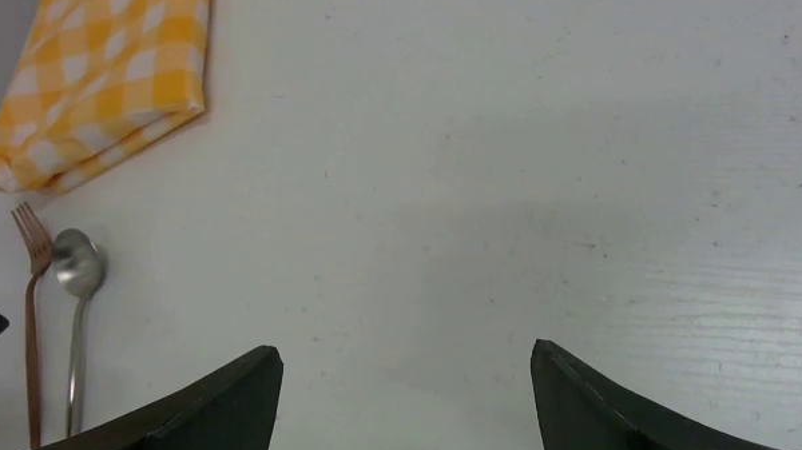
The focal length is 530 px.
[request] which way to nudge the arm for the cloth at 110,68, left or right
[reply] Left
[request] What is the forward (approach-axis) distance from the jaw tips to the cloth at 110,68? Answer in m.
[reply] About 0.316 m
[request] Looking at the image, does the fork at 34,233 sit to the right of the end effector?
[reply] Nope
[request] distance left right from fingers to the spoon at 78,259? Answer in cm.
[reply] 24.7 cm to the left
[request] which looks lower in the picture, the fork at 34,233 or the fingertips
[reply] The fingertips
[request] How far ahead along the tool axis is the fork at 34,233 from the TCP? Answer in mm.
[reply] About 239 mm
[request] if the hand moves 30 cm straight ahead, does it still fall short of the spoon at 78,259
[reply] Nope
